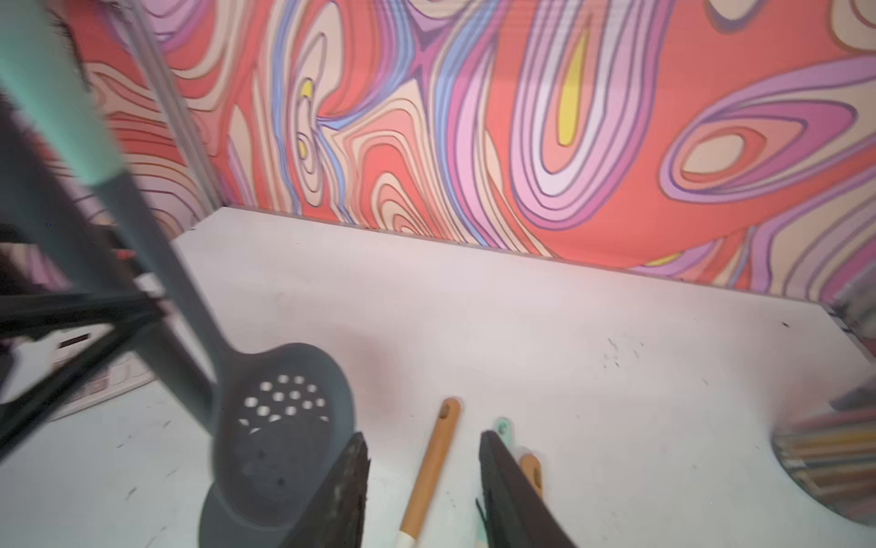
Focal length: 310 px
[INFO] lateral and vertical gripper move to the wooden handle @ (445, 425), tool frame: right 22 mm, down 193 mm
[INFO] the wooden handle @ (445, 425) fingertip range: 253 mm
